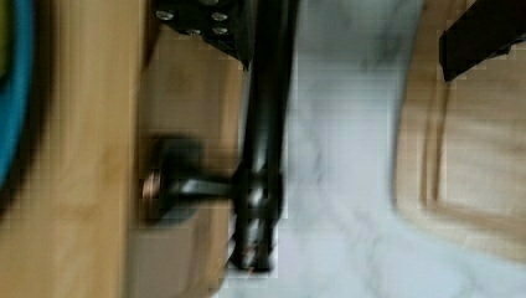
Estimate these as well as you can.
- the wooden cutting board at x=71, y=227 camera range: 6.6 inches.
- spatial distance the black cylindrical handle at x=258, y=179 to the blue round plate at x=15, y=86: 4.2 inches.
